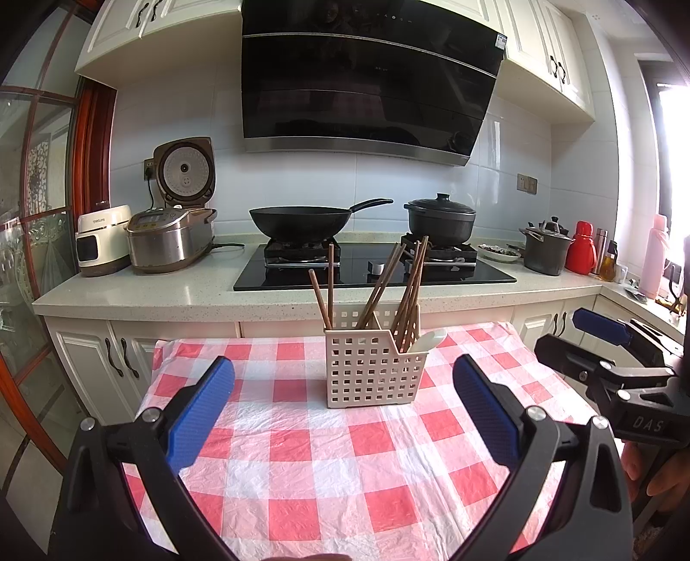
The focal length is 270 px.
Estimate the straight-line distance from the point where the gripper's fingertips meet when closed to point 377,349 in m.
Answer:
0.221

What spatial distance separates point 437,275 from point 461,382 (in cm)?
64.2

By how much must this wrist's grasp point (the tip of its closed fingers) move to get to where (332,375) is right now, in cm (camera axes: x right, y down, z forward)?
(-1.6, 9.1, 22.3)

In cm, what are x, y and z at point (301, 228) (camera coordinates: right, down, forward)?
(-11.1, -14.4, 68.3)

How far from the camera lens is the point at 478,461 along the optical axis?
0.888 ft

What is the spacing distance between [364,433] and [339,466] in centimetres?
6.7

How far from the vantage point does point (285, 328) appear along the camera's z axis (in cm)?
55.6

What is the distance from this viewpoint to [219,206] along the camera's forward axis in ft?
3.173

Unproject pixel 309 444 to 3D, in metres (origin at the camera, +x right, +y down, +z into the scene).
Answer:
(-0.046, 0.217, 0.313)

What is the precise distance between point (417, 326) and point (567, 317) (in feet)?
2.682

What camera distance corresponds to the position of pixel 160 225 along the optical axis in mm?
598

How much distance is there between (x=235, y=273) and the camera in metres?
0.680

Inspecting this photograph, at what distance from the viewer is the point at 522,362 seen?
0.472m

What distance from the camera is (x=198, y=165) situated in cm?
79.5

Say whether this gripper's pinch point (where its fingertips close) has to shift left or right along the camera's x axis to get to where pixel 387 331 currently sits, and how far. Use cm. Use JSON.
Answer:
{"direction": "right", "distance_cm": 5.5}

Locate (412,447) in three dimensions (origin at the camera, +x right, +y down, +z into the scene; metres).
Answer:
(0.093, 0.223, 0.307)

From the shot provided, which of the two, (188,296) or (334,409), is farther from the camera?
(188,296)

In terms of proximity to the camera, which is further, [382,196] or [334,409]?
[382,196]

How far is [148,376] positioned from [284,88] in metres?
0.955

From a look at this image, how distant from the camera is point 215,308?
496mm

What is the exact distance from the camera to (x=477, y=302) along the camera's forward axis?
0.596 metres

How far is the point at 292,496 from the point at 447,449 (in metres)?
0.215

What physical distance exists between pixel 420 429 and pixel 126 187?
1.370 meters

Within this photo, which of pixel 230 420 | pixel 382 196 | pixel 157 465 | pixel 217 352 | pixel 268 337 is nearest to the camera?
pixel 157 465

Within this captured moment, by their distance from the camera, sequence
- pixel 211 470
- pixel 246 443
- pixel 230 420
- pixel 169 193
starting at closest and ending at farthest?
pixel 211 470 < pixel 246 443 < pixel 230 420 < pixel 169 193

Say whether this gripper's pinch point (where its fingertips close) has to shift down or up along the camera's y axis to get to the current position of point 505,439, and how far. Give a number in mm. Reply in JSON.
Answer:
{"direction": "down", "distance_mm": 17}

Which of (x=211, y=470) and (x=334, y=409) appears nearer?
(x=211, y=470)
